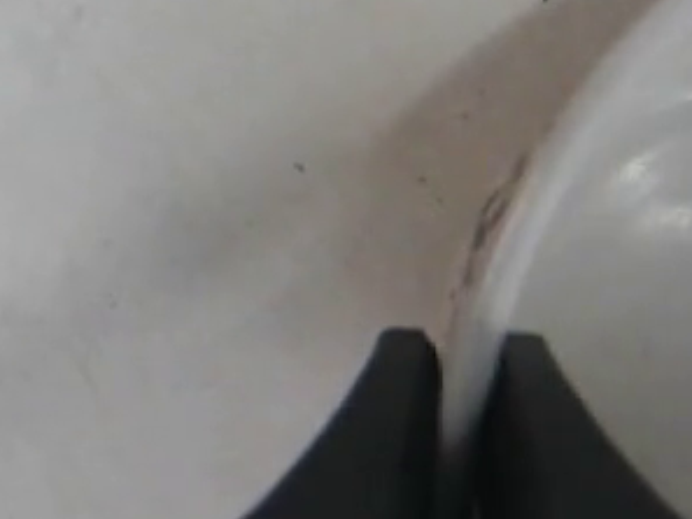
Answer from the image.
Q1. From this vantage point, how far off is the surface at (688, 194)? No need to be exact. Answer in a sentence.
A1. The distance from the camera to the surface at (688, 194) is 0.16 m.

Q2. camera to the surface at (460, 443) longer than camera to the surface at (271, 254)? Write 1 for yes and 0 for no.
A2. 0

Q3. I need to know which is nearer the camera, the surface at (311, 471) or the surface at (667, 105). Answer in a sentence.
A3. Of the surface at (311, 471) and the surface at (667, 105), the shallower in depth is the surface at (311, 471).

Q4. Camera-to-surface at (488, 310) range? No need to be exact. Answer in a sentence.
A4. The camera sees the surface at (488, 310) at a depth of 0.12 m.

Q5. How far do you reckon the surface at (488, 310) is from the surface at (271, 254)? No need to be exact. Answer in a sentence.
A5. The surface at (488, 310) and the surface at (271, 254) are 0.06 m apart.

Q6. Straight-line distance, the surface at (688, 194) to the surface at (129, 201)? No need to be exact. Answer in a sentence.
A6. distance from the surface at (688, 194) to the surface at (129, 201) is roughly 0.08 m

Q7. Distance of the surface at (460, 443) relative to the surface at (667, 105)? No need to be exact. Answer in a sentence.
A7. In the real scene, the surface at (667, 105) and the surface at (460, 443) are separated by 0.07 m, point to point.

